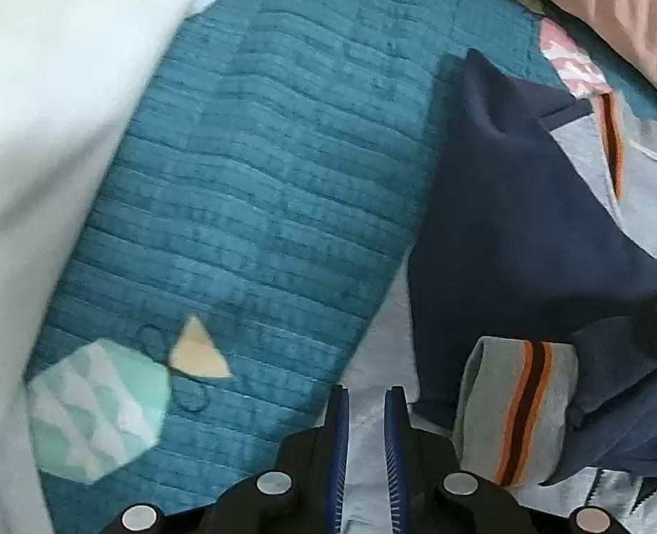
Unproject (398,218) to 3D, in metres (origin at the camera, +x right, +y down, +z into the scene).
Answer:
(0.035, -0.024, 0.216)

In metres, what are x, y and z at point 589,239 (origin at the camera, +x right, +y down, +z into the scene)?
(0.156, -0.019, 0.227)

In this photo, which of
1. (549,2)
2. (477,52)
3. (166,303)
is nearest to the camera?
(166,303)

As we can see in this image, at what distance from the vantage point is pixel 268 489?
0.228ft

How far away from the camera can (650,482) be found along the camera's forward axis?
8.12 inches

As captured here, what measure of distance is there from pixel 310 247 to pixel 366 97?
92mm

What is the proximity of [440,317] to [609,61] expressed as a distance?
27.4 centimetres

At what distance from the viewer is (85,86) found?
0.541 feet

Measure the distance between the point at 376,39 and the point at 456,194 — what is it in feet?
0.360

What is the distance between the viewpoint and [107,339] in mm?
183

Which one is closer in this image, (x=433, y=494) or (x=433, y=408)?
(x=433, y=494)

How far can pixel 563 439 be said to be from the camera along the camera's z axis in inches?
6.60

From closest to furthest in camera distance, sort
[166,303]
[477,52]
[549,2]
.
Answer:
1. [166,303]
2. [477,52]
3. [549,2]

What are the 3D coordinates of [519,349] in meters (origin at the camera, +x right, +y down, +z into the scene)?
(0.083, 0.035, 0.174)

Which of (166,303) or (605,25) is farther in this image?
(605,25)

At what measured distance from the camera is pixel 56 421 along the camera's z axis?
0.172 metres

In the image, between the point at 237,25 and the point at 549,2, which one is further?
the point at 549,2

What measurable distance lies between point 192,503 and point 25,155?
0.174 metres

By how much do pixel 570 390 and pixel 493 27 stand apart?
242 millimetres

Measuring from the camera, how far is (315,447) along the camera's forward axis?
83 mm

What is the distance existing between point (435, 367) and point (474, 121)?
0.445 ft

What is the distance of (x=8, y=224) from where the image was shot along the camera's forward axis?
147 millimetres

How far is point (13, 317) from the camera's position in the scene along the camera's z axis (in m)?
0.158
